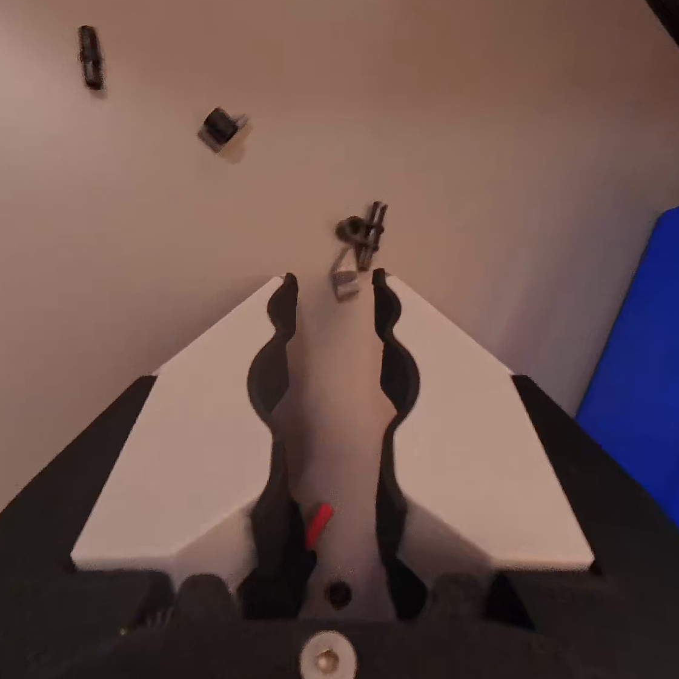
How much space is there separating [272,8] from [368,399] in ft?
0.441

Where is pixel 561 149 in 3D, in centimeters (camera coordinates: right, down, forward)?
(8.9, -7.6, 19.2)

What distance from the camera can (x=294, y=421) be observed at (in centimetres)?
16.3

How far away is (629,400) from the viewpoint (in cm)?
17.5

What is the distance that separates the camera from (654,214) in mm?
207

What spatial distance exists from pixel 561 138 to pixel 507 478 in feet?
0.548

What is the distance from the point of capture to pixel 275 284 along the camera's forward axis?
0.122 m

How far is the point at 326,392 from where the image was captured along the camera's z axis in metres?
0.166

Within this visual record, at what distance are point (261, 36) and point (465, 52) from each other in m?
0.076

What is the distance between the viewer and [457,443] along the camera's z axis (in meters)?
0.081

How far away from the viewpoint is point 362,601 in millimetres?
171

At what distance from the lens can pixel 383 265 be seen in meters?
0.171

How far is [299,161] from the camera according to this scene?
16.1 centimetres

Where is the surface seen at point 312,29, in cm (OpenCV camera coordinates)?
(-0.9, -10.5, 16.1)

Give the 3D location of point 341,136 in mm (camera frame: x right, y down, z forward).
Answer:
(1, -70, 165)
